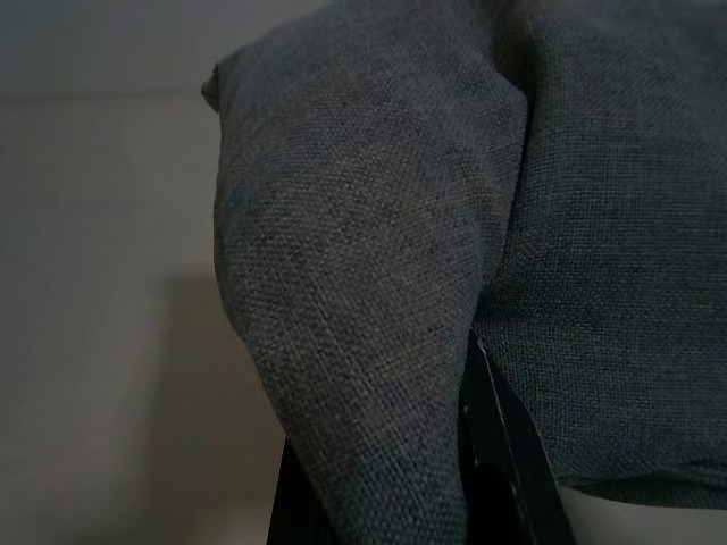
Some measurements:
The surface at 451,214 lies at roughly 0.077 metres from the camera.
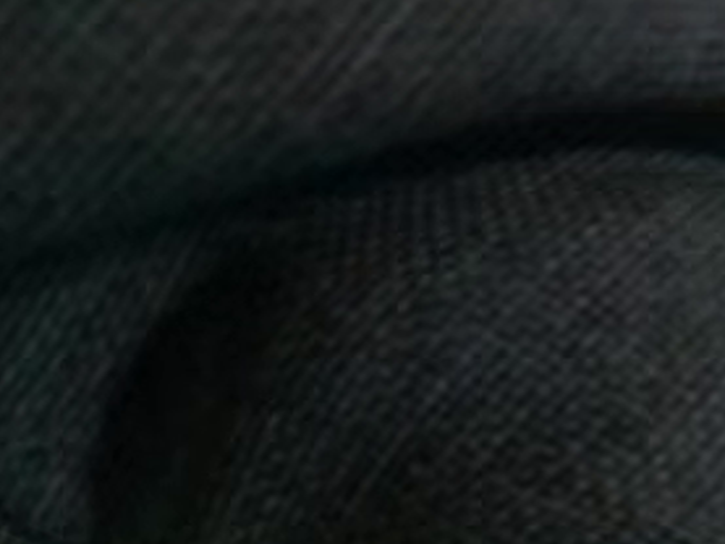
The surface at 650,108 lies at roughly 0.060 metres from the camera.
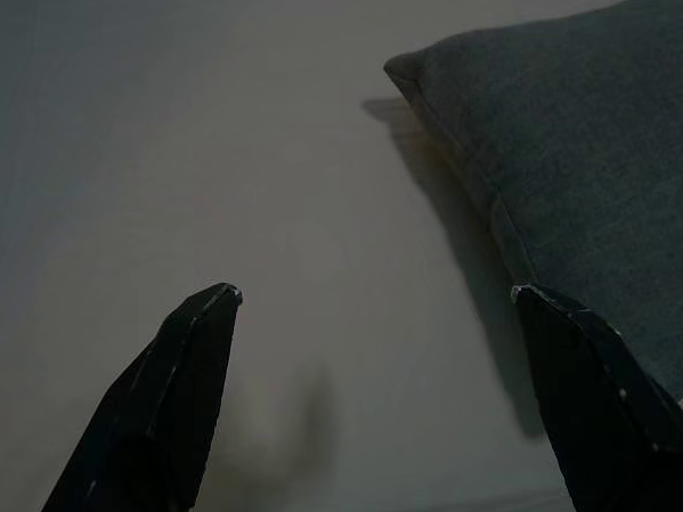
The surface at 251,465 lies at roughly 0.266 metres from the camera.
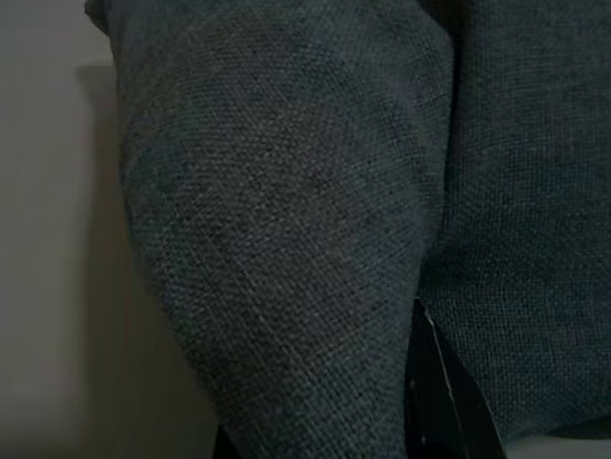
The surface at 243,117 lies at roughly 0.068 metres from the camera.
